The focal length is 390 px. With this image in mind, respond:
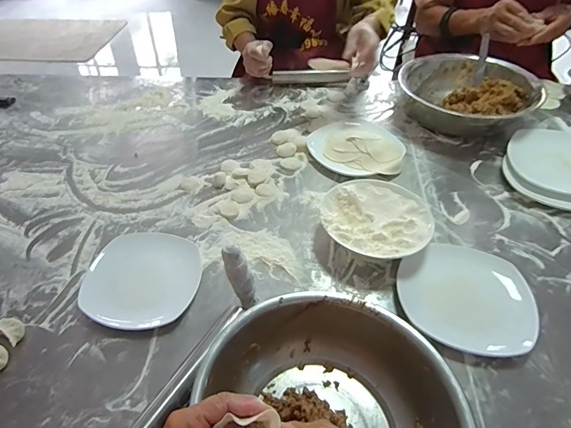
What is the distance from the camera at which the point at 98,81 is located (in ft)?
3.47

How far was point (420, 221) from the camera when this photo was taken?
25.26 inches

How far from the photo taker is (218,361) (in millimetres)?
445

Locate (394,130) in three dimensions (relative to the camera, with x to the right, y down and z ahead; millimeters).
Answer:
(237, -187, 917)

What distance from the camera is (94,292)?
0.56 metres

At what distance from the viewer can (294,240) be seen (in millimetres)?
671

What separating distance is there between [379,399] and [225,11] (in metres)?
1.04

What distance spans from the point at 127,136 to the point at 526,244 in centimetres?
81.5

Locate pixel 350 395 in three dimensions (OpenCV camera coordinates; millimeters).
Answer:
(79, 229, 496)

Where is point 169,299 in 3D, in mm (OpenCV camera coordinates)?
(-174, 128, 562)

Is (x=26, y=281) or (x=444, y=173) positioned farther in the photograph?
(x=444, y=173)

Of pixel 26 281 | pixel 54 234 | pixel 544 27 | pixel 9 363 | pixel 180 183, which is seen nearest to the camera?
pixel 9 363

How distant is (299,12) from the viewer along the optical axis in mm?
1088

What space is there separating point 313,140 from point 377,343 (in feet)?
1.57

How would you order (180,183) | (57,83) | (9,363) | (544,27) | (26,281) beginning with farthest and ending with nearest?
1. (57,83)
2. (544,27)
3. (180,183)
4. (26,281)
5. (9,363)

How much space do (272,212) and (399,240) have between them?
22.3cm

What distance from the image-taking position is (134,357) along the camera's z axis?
51.1cm

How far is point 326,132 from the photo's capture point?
858mm

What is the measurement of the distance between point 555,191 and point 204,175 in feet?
2.10

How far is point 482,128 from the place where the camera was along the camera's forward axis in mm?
854

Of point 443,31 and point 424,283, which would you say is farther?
point 443,31

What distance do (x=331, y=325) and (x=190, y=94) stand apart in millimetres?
753

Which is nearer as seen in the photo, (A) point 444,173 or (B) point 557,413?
(B) point 557,413
